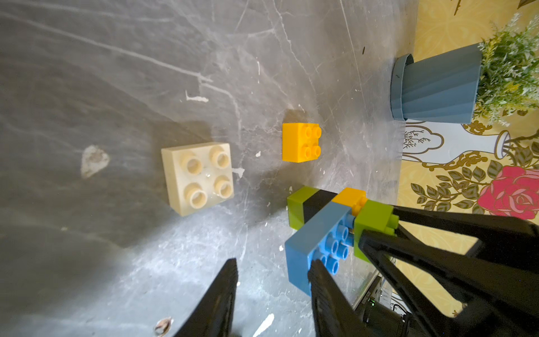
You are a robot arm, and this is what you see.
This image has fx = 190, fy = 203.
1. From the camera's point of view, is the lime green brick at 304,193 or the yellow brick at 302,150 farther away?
The lime green brick.
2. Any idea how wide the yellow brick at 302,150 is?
Approx. 3.4 cm.
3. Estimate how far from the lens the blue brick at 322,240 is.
Approx. 12.4 cm.
